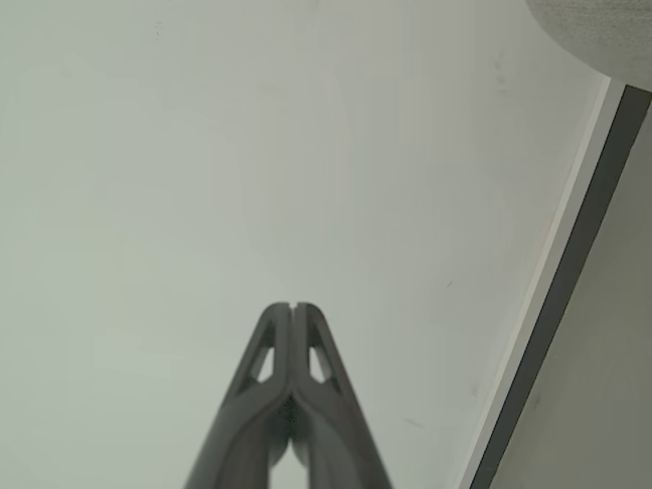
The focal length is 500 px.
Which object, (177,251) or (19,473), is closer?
(177,251)

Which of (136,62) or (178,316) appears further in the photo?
(178,316)

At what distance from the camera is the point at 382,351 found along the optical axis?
73.1 cm

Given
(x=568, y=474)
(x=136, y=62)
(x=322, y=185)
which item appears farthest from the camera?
(x=568, y=474)

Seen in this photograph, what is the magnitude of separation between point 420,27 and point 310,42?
123mm

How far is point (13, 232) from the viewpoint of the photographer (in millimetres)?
581

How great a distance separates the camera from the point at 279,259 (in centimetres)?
64.6

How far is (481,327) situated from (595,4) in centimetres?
54.1

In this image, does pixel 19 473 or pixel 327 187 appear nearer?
pixel 327 187

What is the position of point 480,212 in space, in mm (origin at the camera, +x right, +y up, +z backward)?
(201, 41, -652)

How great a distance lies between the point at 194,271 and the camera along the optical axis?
63.7 cm

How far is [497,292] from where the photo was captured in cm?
71.0

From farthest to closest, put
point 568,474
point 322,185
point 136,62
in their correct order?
point 568,474
point 322,185
point 136,62

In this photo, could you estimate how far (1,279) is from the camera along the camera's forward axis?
1.982 feet

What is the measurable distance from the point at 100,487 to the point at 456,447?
0.60 m

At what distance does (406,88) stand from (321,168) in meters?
0.14

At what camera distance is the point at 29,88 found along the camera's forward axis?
1.689 feet

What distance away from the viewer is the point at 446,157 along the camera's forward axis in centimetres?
61.3

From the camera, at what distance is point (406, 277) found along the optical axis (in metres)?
0.68

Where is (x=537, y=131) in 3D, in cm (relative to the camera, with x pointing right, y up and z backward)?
(26.0, 13.9, -61.4)

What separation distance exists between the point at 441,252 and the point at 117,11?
0.48 m

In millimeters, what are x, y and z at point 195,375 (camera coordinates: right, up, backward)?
(-193, -196, -711)

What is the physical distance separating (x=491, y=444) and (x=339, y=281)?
0.42m
